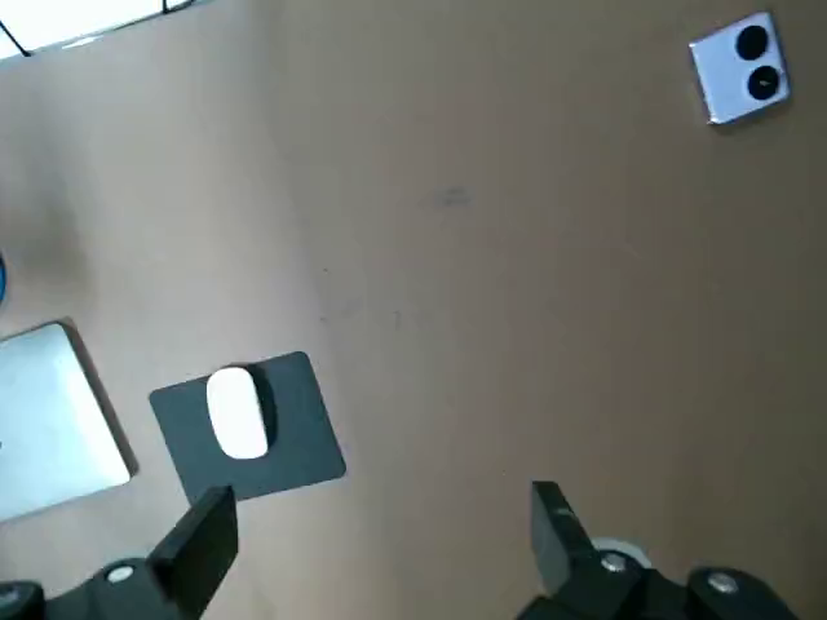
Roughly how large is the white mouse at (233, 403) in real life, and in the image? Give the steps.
Physical size ≈ 11.0 cm
Edges: (227, 369), (245, 459)
Size in the image = √((245 - 227)² + (459 - 369)²) = 92 px
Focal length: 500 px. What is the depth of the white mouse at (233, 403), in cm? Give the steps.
Distance from the camera = focal length × physical size / size in the image = 500 × 11.0 / 92 = 59.8 cm
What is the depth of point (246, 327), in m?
0.577
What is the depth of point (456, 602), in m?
0.626
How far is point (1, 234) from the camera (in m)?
0.576
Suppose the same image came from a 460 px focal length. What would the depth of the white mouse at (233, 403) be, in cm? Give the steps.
Distance from the camera = focal length × physical size / size in the image = 460 × 11.0 / 92 = 55.0 cm
